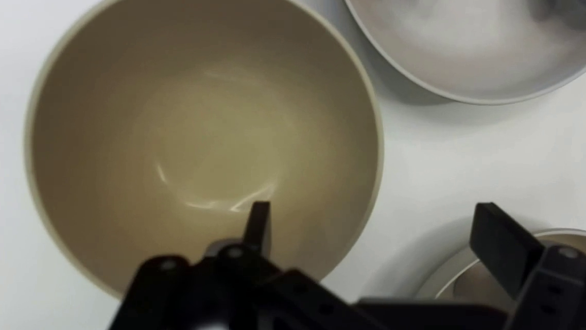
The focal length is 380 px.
**Say which is nearer to the lens: the brown bowl at x=203, y=115 or point x=101, y=151.**
point x=101, y=151

**Depth of point x=59, y=258 from the viewer?**
It's about 10 in away.

**At what distance from the camera does point x=122, y=141 appear?**
Its depth is about 8 in.

**What's the depth of point x=116, y=324 in this frame?**
Roughly 3 in from the viewpoint.

**Depth of point x=423, y=142 from the viewer?**
Roughly 11 in from the viewpoint.

